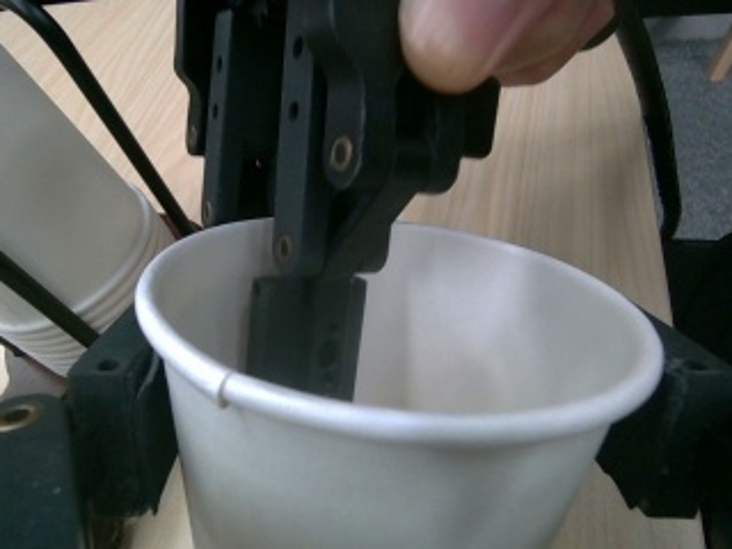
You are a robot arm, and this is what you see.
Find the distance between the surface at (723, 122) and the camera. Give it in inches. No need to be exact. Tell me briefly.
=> The distance between the lens and the surface at (723, 122) is 44 in.
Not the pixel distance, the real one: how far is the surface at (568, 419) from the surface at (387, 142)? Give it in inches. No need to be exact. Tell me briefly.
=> Going straight from the surface at (568, 419) to the surface at (387, 142) covers 2 in.
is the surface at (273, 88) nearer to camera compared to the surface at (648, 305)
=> Yep
